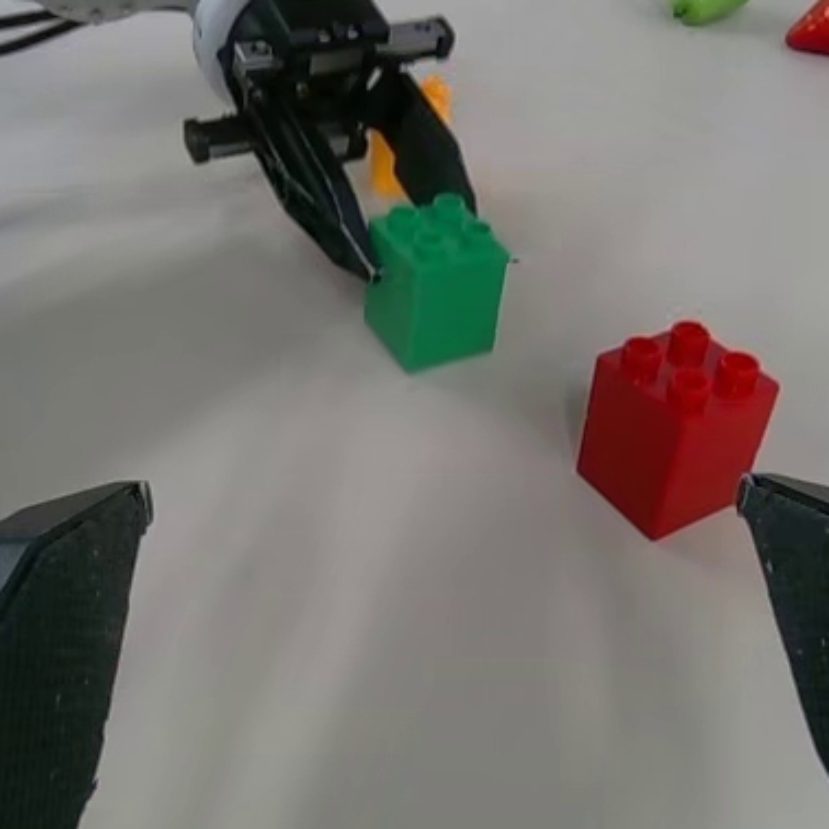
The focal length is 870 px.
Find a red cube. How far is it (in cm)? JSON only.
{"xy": [674, 426], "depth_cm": 19.6}
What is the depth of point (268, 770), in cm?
16.7
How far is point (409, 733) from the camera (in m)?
0.17
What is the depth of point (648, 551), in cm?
21.1
